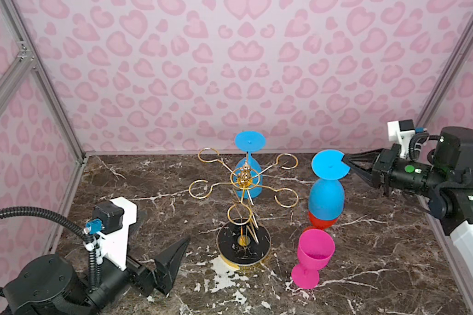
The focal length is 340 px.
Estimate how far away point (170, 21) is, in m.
0.92
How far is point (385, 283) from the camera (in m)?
0.92
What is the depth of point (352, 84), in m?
1.07
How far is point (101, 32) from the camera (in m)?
0.93
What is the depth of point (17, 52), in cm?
91.7
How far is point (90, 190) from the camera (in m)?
1.13
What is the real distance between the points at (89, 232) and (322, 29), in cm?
83.2
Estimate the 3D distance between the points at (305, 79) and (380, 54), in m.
0.22
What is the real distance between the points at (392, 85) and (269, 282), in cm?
70.9
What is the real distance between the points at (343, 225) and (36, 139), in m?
0.95
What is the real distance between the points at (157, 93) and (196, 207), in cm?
38.2
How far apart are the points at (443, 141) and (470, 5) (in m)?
0.58
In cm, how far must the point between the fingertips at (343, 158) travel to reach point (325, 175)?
5.3
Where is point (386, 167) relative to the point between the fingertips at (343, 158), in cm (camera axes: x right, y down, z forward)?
4.2, 2.3, -9.7
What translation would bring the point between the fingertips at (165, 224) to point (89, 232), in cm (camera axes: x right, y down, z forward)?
-6.6, -0.7, -13.8
